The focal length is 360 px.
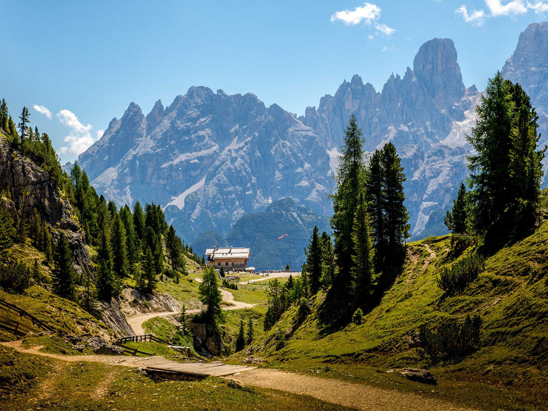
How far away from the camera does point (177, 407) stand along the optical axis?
19266mm

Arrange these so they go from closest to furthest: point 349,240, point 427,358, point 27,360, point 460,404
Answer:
point 460,404 < point 27,360 < point 427,358 < point 349,240

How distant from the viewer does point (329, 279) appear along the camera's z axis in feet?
189

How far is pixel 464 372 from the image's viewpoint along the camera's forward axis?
23328mm

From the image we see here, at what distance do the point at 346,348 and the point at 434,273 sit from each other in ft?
50.6

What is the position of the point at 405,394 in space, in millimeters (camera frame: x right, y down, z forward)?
(7947, 11431, 21547)

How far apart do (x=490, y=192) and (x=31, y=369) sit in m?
45.6

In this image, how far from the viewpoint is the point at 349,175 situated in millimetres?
51000

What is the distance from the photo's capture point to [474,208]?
4206 cm

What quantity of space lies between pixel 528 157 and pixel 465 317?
18.1 m

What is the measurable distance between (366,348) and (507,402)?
585 inches

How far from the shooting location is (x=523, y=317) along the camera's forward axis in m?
24.2

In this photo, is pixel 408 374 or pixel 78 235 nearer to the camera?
pixel 408 374

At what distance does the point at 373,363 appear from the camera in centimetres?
2997

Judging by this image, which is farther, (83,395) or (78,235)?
(78,235)

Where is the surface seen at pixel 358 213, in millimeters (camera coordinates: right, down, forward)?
(10881, 1073, 46125)

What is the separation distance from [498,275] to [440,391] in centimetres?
1456

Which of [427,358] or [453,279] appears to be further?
[453,279]

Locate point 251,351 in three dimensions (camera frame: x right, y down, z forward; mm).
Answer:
(-3657, 23206, 56938)

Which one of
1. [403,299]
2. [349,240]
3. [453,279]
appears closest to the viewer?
[453,279]

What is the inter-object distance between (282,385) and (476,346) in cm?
1386

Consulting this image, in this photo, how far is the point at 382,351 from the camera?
31.4 meters

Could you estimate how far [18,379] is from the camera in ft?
65.4
